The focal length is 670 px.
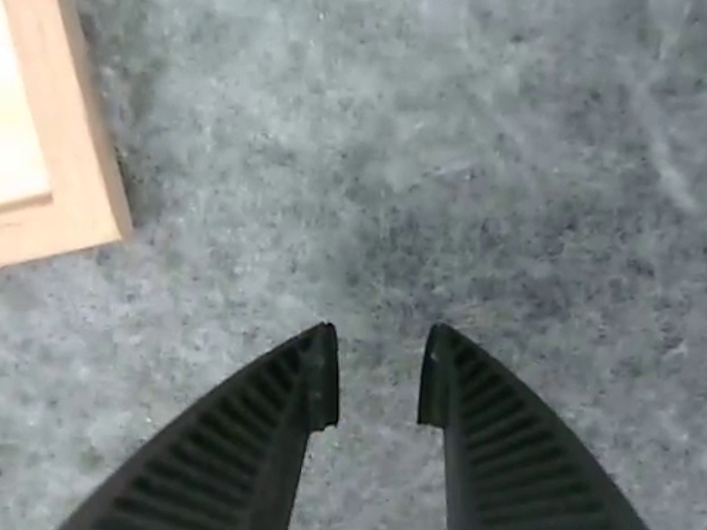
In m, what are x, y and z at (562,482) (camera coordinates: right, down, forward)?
(0.028, 0.029, 0.090)

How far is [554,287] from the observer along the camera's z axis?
0.466 ft

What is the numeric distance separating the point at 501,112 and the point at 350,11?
3.7 centimetres

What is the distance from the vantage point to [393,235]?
0.140 meters

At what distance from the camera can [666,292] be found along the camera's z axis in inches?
5.60

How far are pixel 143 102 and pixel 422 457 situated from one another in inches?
3.77

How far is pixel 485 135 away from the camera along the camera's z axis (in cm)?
13.7

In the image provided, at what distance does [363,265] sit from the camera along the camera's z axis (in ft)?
0.464

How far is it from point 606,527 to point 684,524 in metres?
0.085

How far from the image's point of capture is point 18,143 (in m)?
0.136

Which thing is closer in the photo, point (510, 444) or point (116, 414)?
point (510, 444)

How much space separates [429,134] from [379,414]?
0.200ft

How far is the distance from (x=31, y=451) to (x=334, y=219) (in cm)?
8.2

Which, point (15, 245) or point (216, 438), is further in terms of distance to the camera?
point (15, 245)

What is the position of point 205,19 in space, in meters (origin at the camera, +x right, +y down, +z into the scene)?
(-0.030, -0.050, 0.135)

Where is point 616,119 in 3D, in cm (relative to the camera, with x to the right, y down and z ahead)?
(5.5, -3.0, 13.7)

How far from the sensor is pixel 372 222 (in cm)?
14.0

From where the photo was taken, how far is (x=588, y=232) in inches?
5.53

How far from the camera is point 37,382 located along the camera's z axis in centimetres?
14.5

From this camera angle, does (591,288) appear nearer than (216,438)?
No
